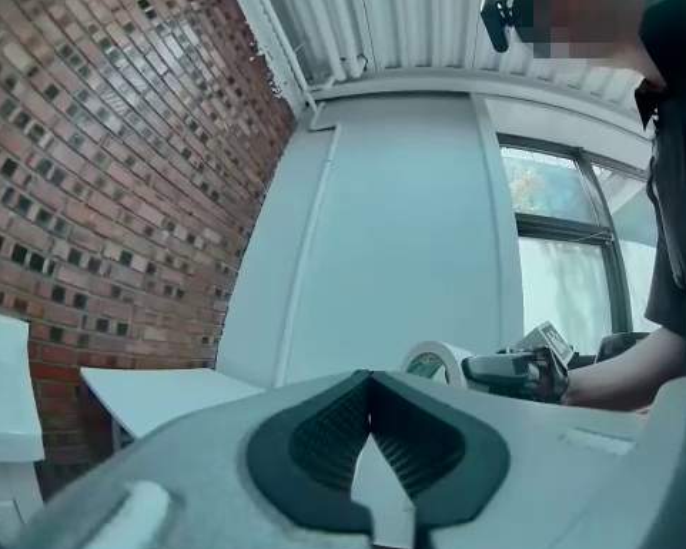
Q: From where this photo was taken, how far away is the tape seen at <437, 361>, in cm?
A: 25.3 cm
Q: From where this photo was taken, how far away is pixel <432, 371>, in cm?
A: 26.5 cm
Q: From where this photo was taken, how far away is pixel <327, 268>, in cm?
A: 101.5 cm
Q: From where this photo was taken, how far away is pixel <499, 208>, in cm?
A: 82.3 cm
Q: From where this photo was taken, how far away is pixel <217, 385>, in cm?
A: 77.1 cm
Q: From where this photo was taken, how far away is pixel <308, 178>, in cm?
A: 123.4 cm
